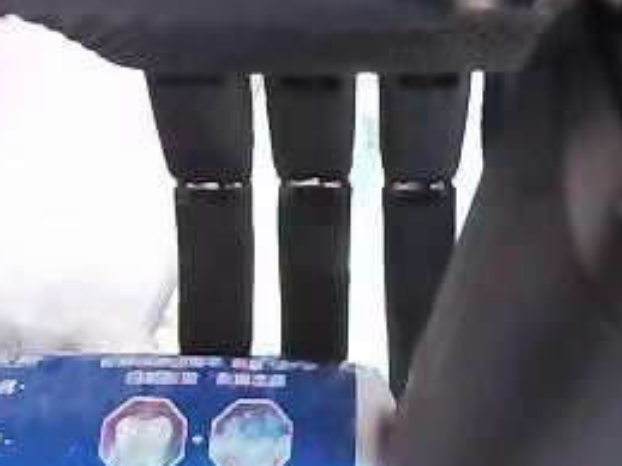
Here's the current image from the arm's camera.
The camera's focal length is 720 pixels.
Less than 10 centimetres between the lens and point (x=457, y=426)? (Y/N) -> Y
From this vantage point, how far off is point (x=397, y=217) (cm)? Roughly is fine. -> 15 centimetres
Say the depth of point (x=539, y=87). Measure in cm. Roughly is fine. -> 6 centimetres
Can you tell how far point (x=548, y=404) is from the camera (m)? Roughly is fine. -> 0.05 metres
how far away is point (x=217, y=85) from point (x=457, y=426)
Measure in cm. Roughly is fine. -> 8 centimetres
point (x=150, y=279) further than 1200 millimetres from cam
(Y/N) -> N
